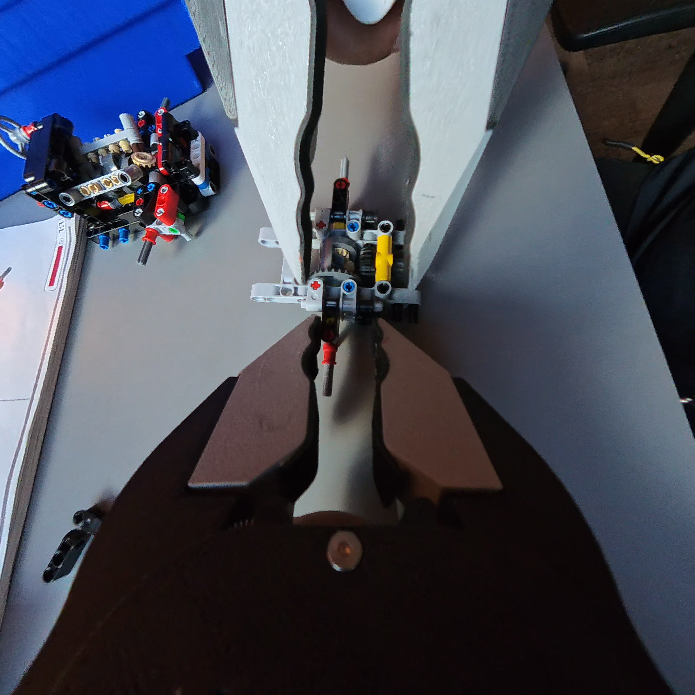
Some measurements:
Along the viewing direction, how far away is the spot at pixel x=304, y=54? Answer in a sentence.
The depth is 8.4cm.
Along the viewing direction, how far away is the spot at pixel x=140, y=572? Answer in a sentence.
The depth is 5.0cm.
Along the viewing direction, how far away is the spot at pixel x=692, y=413? Answer in a sentence.
The depth is 15.2cm.
Along the viewing direction, how far away is the spot at pixel x=597, y=321? Answer in a sentence.
The depth is 14.0cm.
